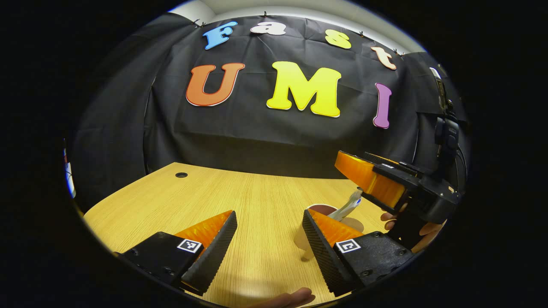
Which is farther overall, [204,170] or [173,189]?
[204,170]

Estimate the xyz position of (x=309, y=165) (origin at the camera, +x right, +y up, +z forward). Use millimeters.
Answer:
(167, -46, 599)

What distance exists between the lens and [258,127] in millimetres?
545

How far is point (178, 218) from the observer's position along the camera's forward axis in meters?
0.22

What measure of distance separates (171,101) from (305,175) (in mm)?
765

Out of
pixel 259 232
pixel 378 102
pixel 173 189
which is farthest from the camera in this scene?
pixel 378 102

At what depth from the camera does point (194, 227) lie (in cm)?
9.1

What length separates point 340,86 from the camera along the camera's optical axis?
0.51m

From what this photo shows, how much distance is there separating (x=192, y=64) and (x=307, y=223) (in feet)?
2.81

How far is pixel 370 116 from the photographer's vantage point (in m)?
0.53

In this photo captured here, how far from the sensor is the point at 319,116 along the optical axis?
0.54 meters

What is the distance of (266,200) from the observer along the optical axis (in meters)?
0.39

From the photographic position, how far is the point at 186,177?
434 millimetres

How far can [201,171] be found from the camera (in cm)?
51.9

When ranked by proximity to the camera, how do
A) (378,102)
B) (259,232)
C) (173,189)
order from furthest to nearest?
1. (378,102)
2. (173,189)
3. (259,232)

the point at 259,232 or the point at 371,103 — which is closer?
the point at 259,232

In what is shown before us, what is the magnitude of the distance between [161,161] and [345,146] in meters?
0.91

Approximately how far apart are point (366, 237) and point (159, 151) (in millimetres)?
784

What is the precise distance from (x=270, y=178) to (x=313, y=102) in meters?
0.41

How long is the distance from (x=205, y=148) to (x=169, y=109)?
298mm

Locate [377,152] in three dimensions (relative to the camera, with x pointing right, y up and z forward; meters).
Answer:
(0.584, 0.024, 0.597)

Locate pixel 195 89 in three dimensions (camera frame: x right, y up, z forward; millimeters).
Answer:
(-363, 362, 497)
